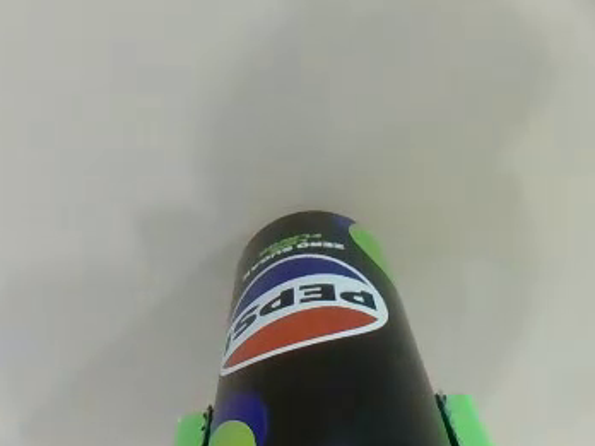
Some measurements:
Estimate depth: the surface at (113, 94). Reply in plain English. Answer: Roughly 222 mm.
is the surface at (394, 151) further away than 460 mm from cam
Return a boolean. Answer: false
From where this photo was taken, how far away is the surface at (41, 190)? Reply in plain English. Answer: It's about 233 mm away.
Out of the surface at (424, 308) and the surface at (337, 363), which one is the farther away? Reply in plain English. Answer: That's the surface at (424, 308).
The surface at (151, 171) — depth? Reply in plain English. Answer: The depth is 231 mm.
Tell me how far it is between the surface at (113, 94) and the surface at (337, 363). Reply in plain English. Answer: Best guess: 145 mm.
In this picture, how far from the camera is the surface at (212, 72)? Reply in plain English. Answer: The surface at (212, 72) sits about 220 mm away.
dist the surface at (394, 151) to the surface at (424, 308)? Reply in plain English. Answer: Estimated: 67 mm.
